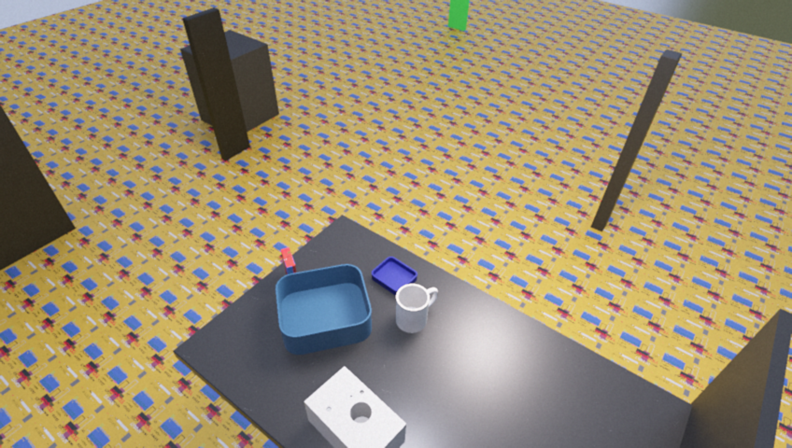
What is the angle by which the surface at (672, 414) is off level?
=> about 0 deg
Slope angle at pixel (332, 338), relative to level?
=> about 90 deg
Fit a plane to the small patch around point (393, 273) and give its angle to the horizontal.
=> about 0 deg
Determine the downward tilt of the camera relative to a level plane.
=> about 43 deg
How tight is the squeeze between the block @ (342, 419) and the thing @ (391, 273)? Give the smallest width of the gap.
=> about 253 mm
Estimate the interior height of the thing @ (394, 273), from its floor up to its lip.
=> about 15 mm
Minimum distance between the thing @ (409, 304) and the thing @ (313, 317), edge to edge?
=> about 57 mm
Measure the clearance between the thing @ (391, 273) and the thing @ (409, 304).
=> about 38 mm
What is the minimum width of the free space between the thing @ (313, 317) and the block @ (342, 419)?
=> about 94 mm
